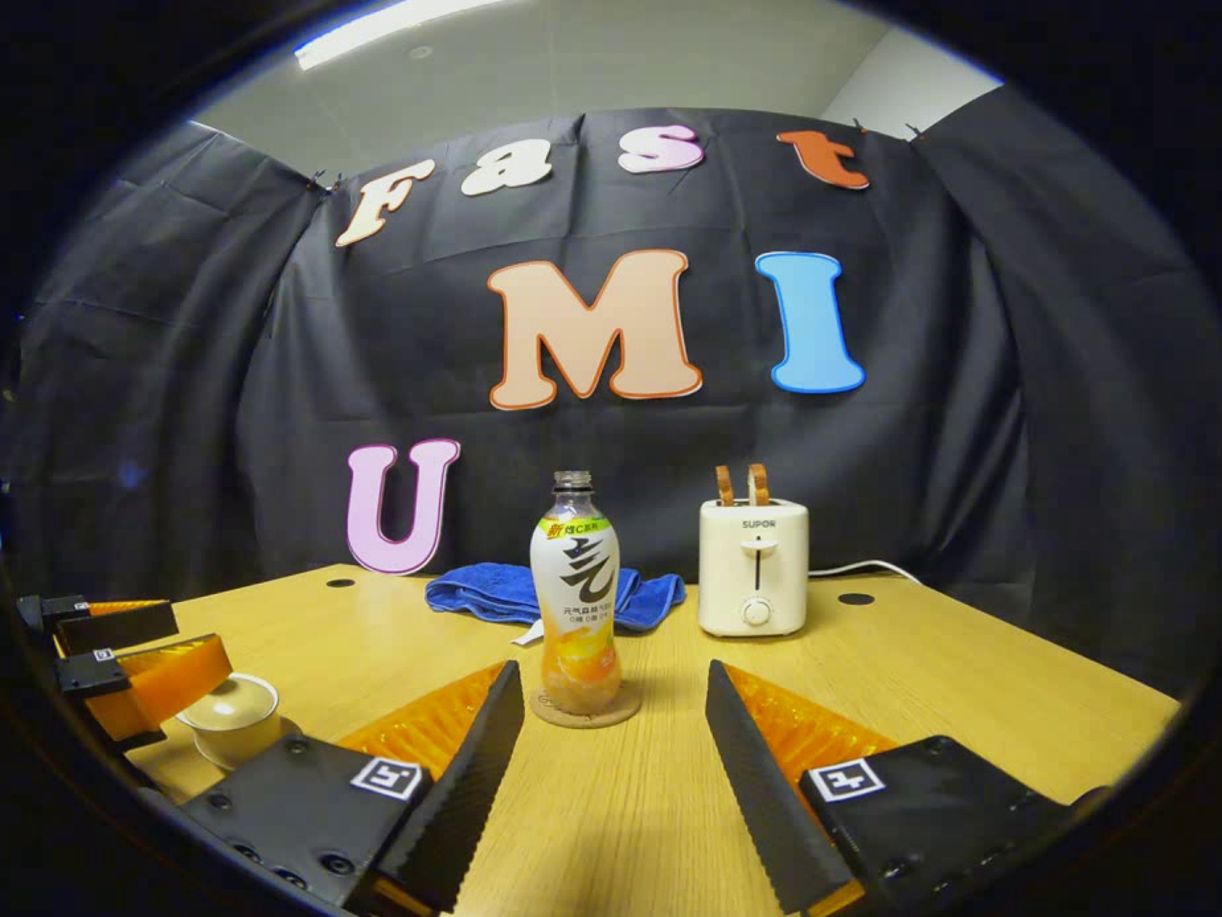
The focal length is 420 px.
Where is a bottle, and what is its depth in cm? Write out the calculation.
Location: (574, 540)
Edge pixels: (537, 596), (616, 588)
Apparent span = √((616 - 537)² + (596 - 588)²) = 79 px
Actual span ≈ 5.6 cm
Distance from the camera = focal length · actual span / apparent span = 420 · 5.6 / 79 = 29.8 cm
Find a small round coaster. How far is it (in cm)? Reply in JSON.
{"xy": [627, 703], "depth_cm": 32.1}
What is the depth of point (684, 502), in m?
0.71
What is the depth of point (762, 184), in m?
0.60
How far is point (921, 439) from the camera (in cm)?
60.0
